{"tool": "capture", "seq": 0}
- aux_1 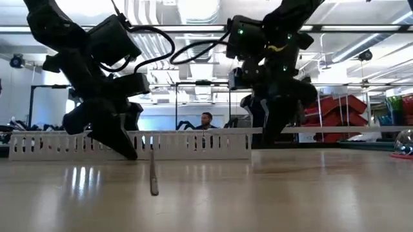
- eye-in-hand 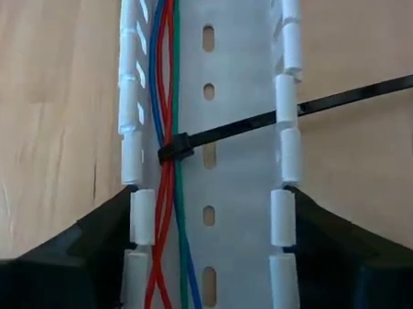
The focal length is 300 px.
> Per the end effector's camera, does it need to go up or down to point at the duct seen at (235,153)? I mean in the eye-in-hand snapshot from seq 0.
up
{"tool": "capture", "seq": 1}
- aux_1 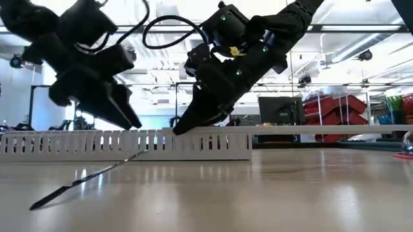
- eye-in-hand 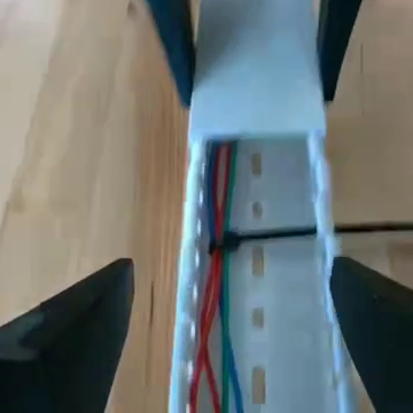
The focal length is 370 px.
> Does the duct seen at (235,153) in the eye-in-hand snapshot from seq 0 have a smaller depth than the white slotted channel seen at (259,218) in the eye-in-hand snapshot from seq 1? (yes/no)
yes
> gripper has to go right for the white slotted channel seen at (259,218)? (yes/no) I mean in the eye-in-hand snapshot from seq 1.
yes
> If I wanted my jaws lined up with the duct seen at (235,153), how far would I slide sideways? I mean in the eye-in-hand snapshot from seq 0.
1.2cm to the right
